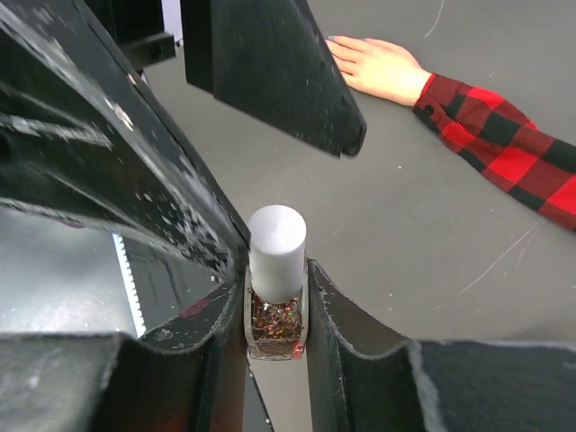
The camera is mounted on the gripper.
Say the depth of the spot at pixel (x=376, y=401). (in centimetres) 5.2 centimetres.
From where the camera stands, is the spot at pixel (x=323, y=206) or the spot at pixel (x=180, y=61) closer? Closer: the spot at pixel (x=323, y=206)
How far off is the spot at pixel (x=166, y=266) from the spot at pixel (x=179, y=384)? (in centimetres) 47.2 centimetres or so.
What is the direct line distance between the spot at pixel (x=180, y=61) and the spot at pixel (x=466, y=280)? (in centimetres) Just about 57.5 centimetres.
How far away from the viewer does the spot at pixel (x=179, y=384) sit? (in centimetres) About 4.9 centimetres from the camera.
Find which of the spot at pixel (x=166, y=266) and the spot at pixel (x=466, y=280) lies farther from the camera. My answer is the spot at pixel (x=166, y=266).
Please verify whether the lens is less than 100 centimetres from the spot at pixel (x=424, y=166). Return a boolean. true
